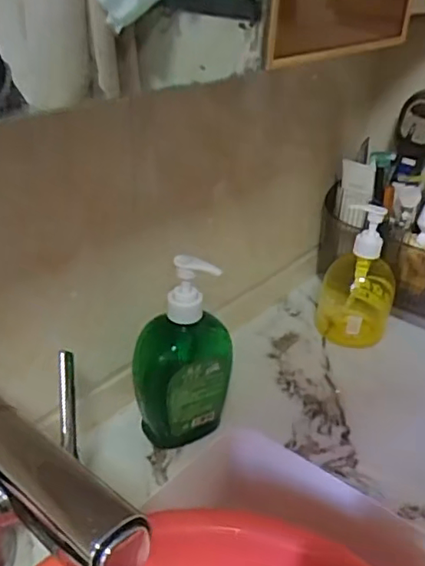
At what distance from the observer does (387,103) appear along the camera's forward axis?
28.82 inches

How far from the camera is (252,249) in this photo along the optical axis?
67.4cm

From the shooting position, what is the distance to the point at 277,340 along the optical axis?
0.691m

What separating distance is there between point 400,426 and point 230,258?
11.35 inches

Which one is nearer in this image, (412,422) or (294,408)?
(294,408)

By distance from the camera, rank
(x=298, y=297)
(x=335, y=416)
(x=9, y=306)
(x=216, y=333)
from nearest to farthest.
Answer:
(x=9, y=306)
(x=216, y=333)
(x=335, y=416)
(x=298, y=297)

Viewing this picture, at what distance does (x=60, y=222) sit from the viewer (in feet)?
1.374

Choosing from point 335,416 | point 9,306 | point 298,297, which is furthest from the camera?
point 298,297

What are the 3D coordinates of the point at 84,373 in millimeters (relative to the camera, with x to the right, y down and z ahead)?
(-116, 82, 512)

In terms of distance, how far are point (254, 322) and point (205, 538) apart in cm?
31.0

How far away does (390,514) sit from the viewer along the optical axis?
0.487 metres

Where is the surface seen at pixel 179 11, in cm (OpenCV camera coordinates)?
(-5.3, -43.2, 91.8)

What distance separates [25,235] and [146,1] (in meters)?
0.653

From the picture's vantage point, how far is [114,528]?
22.1 cm

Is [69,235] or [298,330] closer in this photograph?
[69,235]

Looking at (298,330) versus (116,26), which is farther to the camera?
(116,26)

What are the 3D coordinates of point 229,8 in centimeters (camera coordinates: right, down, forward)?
(2.6, -41.5, 86.9)

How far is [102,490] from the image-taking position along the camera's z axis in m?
0.243

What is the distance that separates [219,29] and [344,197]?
1.169 feet

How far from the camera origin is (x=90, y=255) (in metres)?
0.461

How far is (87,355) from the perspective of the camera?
1.666 feet

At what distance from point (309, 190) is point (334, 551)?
0.465m

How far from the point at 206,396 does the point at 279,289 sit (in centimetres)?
30.0
